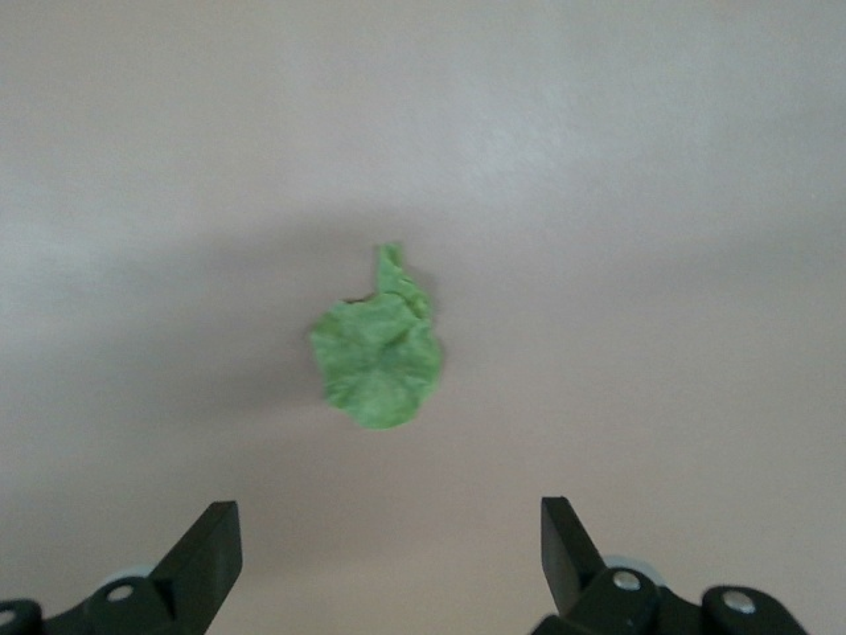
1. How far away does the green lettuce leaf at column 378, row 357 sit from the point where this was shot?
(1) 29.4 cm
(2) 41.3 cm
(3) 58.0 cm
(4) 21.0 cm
2
